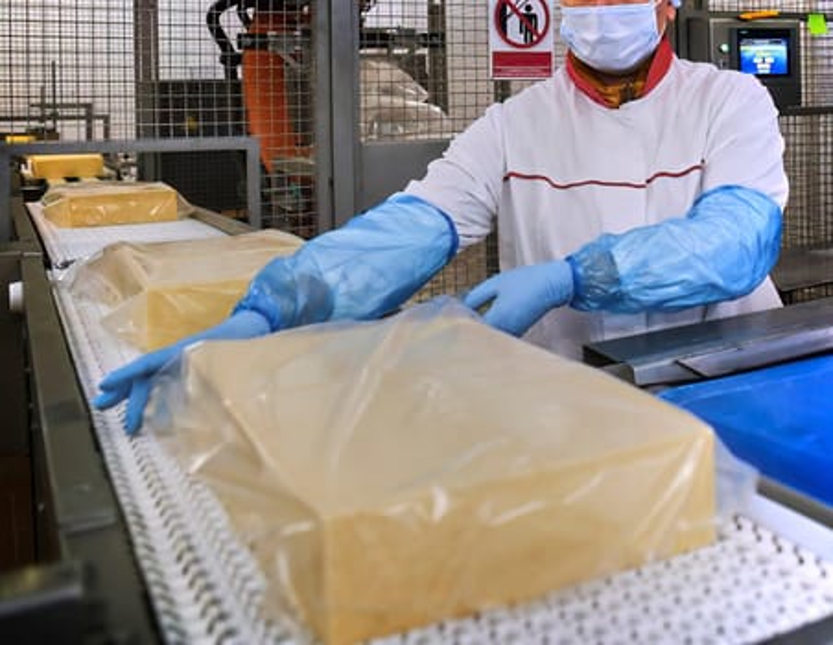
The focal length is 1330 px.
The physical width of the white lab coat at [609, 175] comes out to 2 ft.
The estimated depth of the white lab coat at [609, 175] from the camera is 7 ft.
